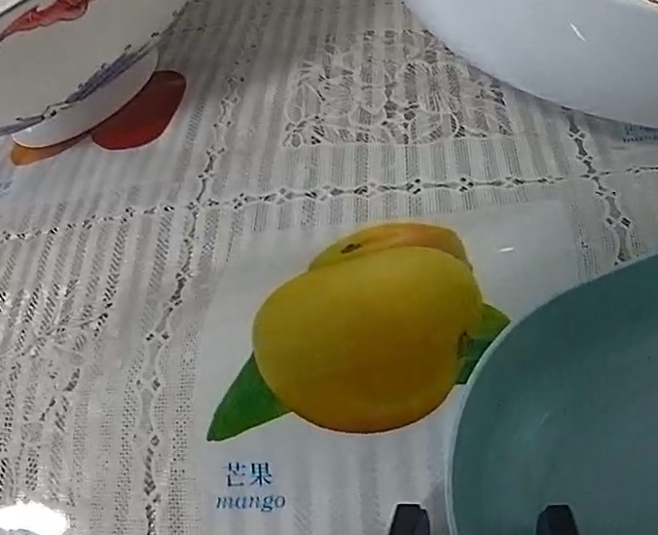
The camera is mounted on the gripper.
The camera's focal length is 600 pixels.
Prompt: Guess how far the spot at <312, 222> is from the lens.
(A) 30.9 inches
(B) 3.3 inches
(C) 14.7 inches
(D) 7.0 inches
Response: (D)

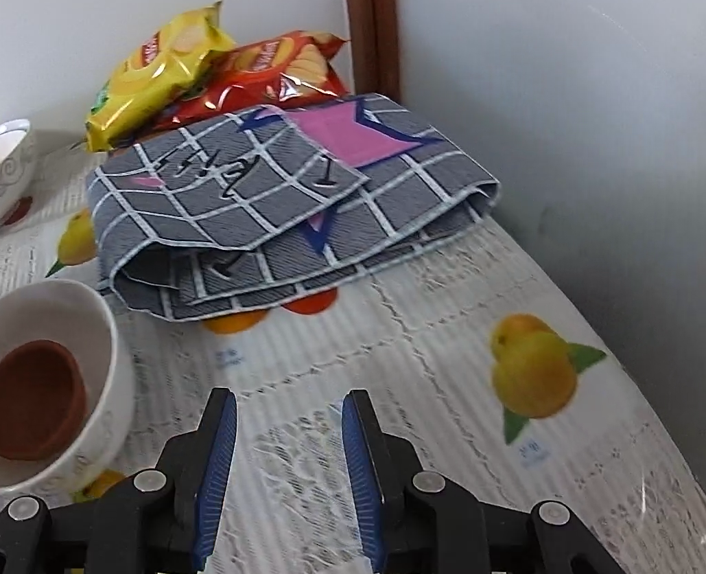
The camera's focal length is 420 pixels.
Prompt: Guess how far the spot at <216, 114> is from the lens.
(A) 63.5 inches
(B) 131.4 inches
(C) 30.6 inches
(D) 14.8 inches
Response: (D)

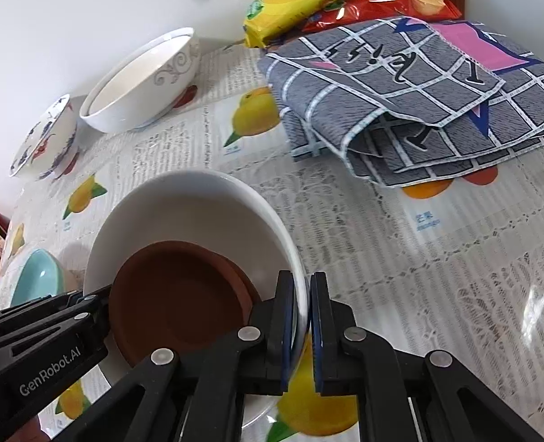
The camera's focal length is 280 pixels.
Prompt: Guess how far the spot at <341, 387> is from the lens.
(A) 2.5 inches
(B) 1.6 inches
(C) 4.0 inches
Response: (A)

